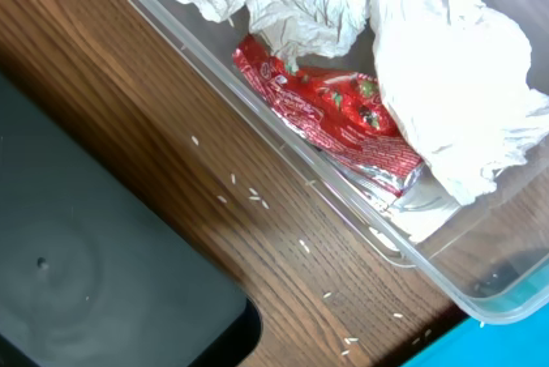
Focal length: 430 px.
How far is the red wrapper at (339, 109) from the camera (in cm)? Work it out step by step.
Actual size: about 12.0 cm
Opposite edges: (241, 42), (420, 164)
Size in pixels = sqrt((420 - 241)^2 + (164 - 42)^2) = 217 px
Distance = focal length * actual size / size in pixels = 430 * 12.0 / 217 = 23.8 cm
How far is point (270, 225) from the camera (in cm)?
28.1
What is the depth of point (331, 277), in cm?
28.7
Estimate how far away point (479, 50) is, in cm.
22.9
